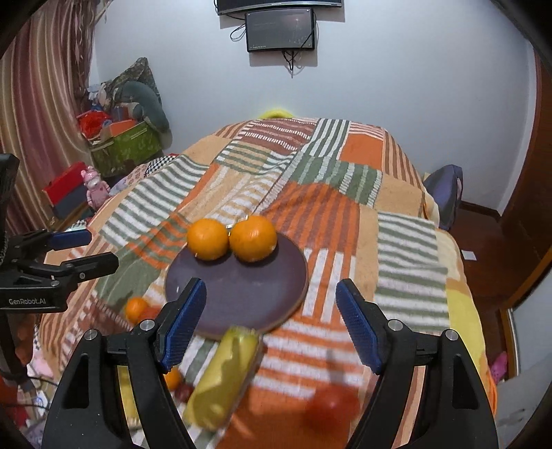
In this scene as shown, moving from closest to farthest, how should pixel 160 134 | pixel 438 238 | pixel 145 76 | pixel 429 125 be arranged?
pixel 438 238
pixel 429 125
pixel 145 76
pixel 160 134

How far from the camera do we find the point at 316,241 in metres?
0.32

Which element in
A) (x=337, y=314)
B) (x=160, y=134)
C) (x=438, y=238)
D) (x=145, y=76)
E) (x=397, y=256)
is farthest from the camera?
(x=160, y=134)

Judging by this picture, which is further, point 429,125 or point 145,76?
point 145,76

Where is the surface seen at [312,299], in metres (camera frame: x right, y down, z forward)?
(0.052, 0.087, 0.249)

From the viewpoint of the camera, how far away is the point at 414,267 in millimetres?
261

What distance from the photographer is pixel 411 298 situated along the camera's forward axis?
0.768 feet

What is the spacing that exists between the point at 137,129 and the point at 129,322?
153.8 centimetres

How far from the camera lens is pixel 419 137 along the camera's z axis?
106.6 cm

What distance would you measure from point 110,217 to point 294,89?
1.22m

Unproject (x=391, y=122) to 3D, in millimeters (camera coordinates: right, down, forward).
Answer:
(771, -680, 1075)

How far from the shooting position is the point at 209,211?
0.41 metres

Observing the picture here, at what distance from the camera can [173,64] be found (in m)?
1.07

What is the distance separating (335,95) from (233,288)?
4.195 feet

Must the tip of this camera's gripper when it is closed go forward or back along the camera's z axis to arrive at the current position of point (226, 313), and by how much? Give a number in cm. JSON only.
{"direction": "forward", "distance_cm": 11.1}

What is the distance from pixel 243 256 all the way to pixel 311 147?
15.25 inches

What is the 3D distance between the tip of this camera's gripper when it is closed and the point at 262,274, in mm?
161

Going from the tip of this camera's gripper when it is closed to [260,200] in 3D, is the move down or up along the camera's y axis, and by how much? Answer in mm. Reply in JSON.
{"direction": "up", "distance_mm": 91}

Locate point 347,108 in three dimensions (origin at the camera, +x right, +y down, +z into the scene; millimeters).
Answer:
(483, -743, 1109)

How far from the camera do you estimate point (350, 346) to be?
0.646 feet

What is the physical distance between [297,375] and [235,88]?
148.0 centimetres

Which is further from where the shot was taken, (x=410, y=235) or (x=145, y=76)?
(x=145, y=76)

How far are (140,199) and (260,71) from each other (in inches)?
45.22

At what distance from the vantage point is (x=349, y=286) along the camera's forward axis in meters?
0.10

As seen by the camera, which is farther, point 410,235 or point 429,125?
point 429,125

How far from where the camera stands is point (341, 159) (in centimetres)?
49.6

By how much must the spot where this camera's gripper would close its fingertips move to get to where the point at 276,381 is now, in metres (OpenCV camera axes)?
(0.006, 0.118, 0.048)
